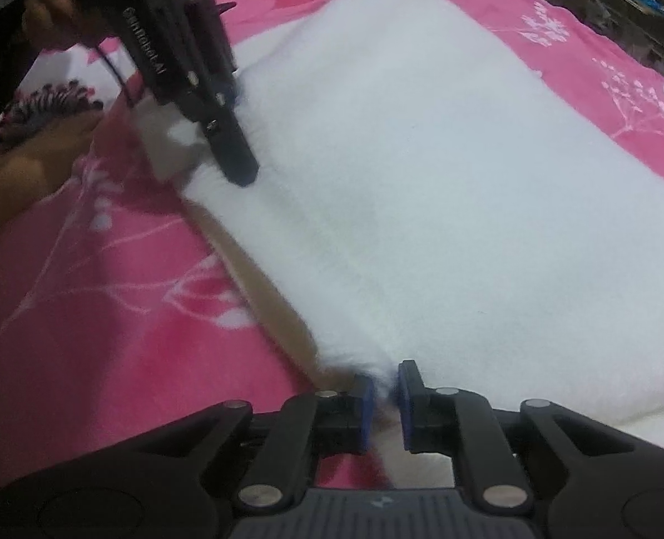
The distance from the camera to the point at (x=109, y=422) is 15.5 centimeters.
Seen from the camera, the point at (x=207, y=470) lies at a depth of 6.3 centimeters.
Of the point at (x=471, y=468) and the point at (x=392, y=447), the more distant from the viewpoint is the point at (x=392, y=447).
The camera is separated from the point at (x=58, y=441) by 14.6 centimeters.
